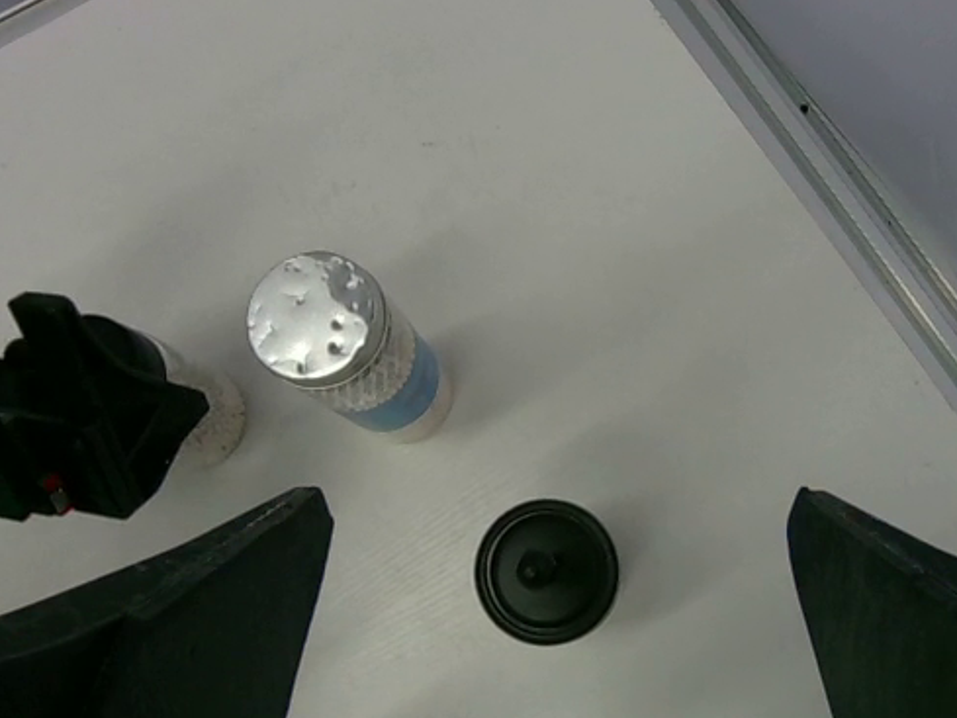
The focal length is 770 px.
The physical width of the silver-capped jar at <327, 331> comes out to 0.055m.
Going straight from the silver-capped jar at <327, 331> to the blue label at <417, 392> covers 0.082m.
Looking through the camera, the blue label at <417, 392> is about 0.390m away.
